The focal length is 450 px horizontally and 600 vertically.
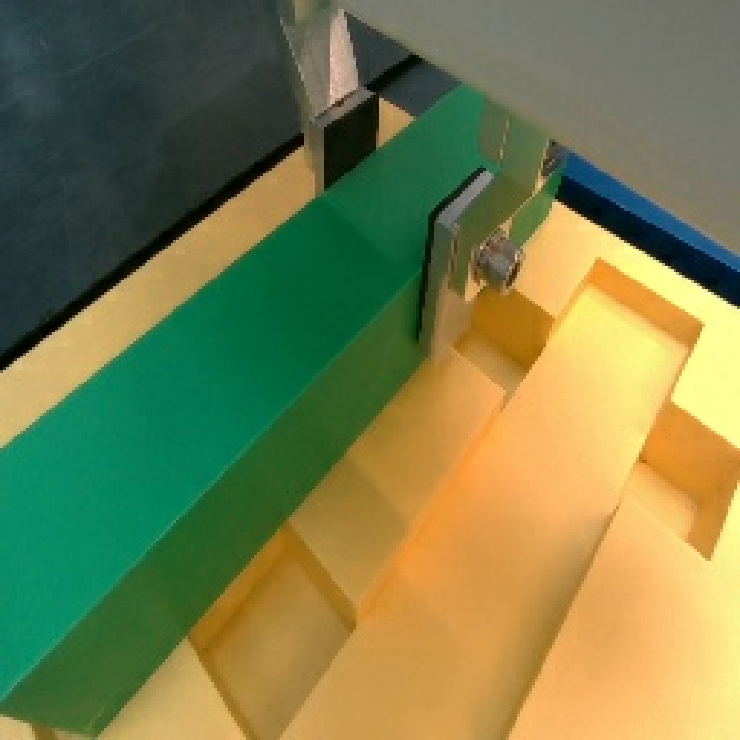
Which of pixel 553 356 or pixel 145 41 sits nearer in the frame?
pixel 553 356

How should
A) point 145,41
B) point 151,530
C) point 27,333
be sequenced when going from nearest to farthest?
1. point 151,530
2. point 27,333
3. point 145,41

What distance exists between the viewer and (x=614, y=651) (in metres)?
0.109

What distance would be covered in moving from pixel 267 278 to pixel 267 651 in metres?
0.082

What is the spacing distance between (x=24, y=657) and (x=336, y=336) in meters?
0.074

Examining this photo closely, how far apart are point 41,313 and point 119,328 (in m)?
0.103

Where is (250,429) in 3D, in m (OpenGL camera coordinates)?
(-0.024, -0.009, -0.096)

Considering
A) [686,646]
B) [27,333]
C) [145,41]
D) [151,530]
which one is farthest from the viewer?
[145,41]

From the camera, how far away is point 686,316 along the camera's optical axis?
0.528ft

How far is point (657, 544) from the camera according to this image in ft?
0.397

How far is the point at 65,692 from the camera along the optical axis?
0.278 feet

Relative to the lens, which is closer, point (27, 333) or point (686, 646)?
point (686, 646)

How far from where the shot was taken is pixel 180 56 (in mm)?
263

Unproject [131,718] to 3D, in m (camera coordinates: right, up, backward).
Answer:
(-0.054, -0.061, -0.106)

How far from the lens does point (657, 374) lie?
0.160m

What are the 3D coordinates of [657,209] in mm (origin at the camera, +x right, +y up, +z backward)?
(142, 59, -215)

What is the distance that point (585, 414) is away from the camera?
152 millimetres

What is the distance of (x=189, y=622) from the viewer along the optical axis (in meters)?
0.110

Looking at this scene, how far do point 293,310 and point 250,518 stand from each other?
0.129 feet

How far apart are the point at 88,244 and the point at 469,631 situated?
9.32 inches

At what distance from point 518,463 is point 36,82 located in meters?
0.264

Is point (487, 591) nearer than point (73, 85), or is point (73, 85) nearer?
point (487, 591)

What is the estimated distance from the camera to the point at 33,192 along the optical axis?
0.740ft
